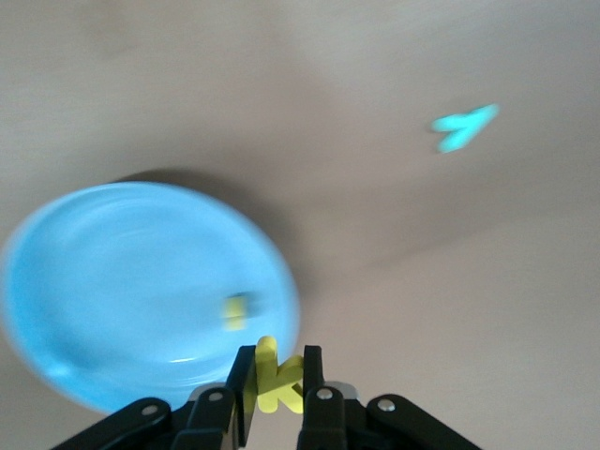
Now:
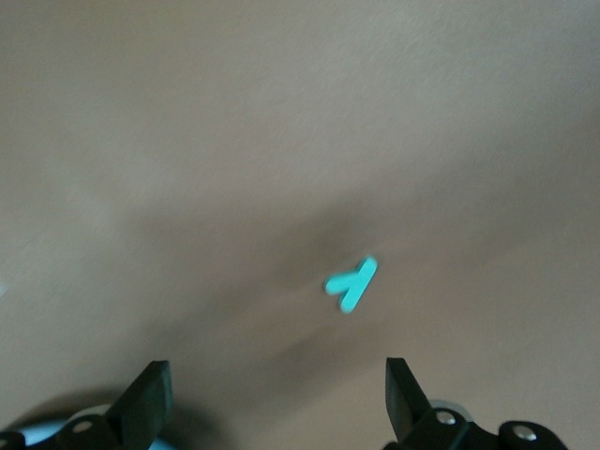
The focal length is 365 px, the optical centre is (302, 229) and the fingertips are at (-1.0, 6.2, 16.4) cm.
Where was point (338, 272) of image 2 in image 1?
[451, 115]
